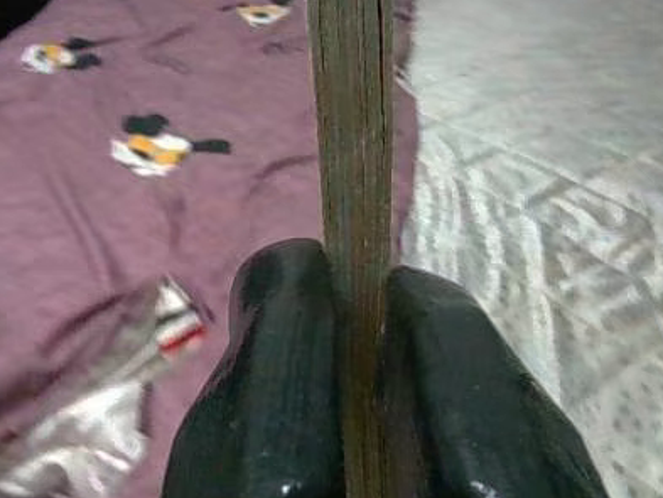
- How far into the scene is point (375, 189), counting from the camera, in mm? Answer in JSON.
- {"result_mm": 94}
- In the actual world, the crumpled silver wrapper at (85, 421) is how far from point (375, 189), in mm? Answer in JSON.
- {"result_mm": 346}
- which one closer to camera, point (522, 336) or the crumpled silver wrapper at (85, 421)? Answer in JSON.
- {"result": "crumpled silver wrapper at (85, 421)"}
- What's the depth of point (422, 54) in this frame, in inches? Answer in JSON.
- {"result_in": 39.9}
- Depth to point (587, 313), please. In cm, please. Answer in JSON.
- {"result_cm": 55.4}
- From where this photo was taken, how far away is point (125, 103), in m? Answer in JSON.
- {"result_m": 0.816}
